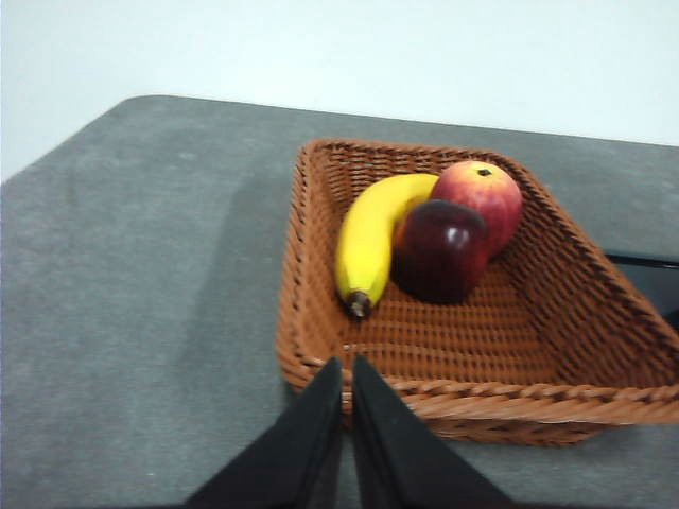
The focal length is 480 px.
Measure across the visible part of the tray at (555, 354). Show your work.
Actual size ≈ 19.4 cm
Edges: (283, 280), (654, 308)
Size in the image = √((654 - 283)² + (308 - 280)²) = 372 px
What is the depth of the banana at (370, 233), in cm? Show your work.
Actual size ≈ 3.7 cm
Edges: (343, 221), (391, 244)
Size in the image = √((391 - 343)² + (244 - 221)²) = 53 px
Distance from the camera = focal length · actual size / size in the image = 480 · 3.7 / 53 = 33.5 cm
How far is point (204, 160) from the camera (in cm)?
50.7
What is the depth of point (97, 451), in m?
0.221
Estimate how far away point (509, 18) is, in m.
0.613
